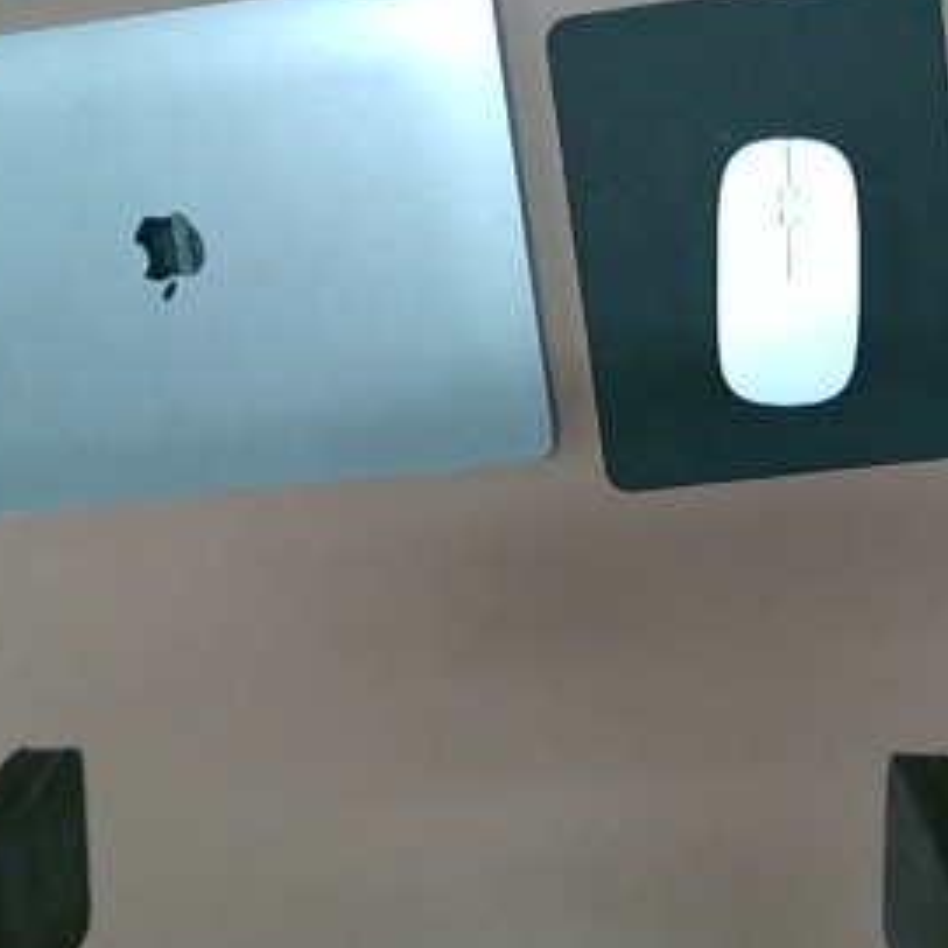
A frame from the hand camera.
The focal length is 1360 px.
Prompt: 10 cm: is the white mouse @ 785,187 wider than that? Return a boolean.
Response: false

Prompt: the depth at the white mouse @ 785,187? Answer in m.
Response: From the viewpoint of this photo, the white mouse @ 785,187 is 0.566 m away.

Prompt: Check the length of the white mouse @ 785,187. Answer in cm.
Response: The true length of the white mouse @ 785,187, not its pixel size, is 11.4 cm.

